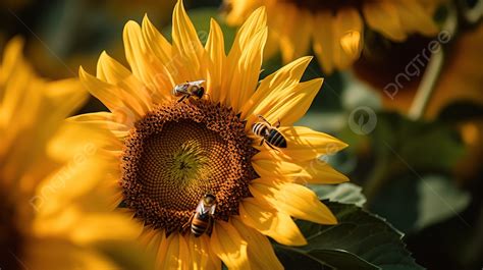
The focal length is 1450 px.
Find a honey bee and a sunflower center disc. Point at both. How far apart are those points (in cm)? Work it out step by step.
Honey bee: at (203, 216), depth ≈ 46.6 cm
Sunflower center disc: at (185, 163), depth ≈ 48.4 cm
Offset across the image ≈ 1.8 cm
Depth offset = 48.4 − 46.6 = 1.8 cm
Distance = √(offset across the image² + depth offset²) = √(1.8² + 1.8²) = 2.5 cm
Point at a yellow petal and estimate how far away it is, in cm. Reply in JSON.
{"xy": [246, 59], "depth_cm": 47.9}
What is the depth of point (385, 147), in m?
0.598
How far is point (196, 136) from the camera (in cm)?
49.0
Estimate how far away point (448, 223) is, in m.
0.615
